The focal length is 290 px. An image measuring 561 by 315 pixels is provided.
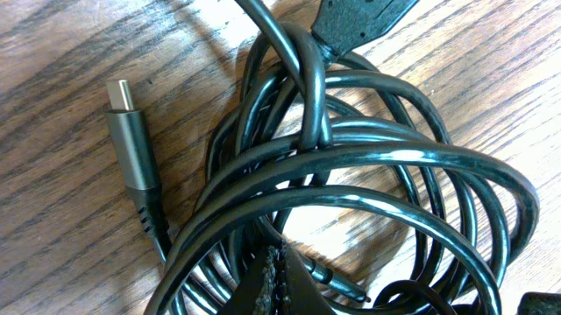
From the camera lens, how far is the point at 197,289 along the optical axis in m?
0.094

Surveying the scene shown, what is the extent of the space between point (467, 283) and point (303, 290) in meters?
0.082

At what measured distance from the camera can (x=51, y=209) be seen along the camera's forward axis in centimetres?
7.6

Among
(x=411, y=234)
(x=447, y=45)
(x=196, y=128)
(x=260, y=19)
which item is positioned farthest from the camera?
(x=411, y=234)

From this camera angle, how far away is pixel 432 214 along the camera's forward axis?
77 mm

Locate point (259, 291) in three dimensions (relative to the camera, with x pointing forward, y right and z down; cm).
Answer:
(6.2, -0.5, 2.9)

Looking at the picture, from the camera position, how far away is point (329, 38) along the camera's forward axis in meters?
0.067

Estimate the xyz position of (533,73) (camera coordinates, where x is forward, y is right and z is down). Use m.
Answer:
(0.128, 0.115, -0.039)

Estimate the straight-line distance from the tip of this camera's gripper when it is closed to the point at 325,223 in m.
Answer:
0.025

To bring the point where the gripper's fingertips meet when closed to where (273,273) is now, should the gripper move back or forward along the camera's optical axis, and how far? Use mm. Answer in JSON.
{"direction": "back", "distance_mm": 22}

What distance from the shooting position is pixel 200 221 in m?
0.073

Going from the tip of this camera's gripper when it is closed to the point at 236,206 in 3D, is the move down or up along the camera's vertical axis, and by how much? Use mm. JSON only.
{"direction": "up", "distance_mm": 22}

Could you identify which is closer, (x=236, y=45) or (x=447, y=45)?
(x=236, y=45)

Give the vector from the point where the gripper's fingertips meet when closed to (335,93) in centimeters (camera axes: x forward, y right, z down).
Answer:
(0.0, 1.9, -5.6)

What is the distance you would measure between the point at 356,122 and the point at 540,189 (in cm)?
15.0

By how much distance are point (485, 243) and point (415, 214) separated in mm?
110

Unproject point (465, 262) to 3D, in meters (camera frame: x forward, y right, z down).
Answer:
(0.084, 0.055, 0.031)

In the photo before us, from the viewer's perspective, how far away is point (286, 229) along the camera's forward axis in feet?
0.344

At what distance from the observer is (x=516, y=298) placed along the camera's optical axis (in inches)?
7.30

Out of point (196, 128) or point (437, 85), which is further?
point (437, 85)

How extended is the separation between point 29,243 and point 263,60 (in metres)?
0.082

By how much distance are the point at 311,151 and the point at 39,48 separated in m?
0.068

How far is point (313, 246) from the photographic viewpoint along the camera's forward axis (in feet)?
0.367

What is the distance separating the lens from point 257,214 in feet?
0.223

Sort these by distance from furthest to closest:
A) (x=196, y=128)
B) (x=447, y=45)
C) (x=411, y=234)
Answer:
(x=411, y=234)
(x=447, y=45)
(x=196, y=128)

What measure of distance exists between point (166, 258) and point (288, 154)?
4.8cm

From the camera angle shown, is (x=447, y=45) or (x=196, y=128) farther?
(x=447, y=45)
